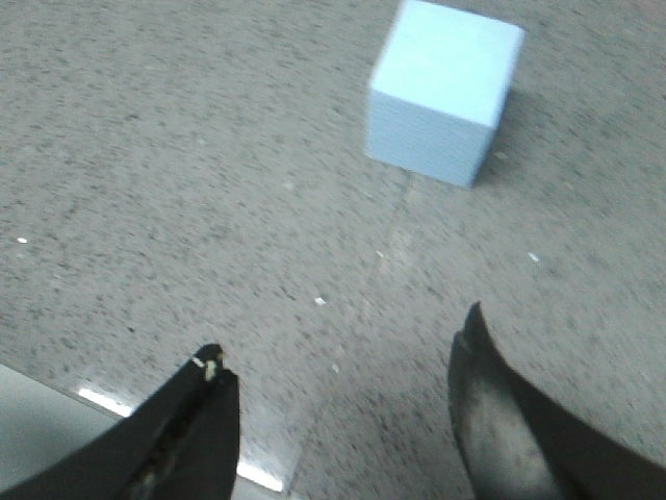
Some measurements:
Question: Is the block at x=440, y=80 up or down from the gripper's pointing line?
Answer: up

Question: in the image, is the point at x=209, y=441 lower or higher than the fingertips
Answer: lower

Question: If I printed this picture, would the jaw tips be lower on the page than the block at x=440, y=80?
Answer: yes

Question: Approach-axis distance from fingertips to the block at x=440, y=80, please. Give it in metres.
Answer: 0.143 metres

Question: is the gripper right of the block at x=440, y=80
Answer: no

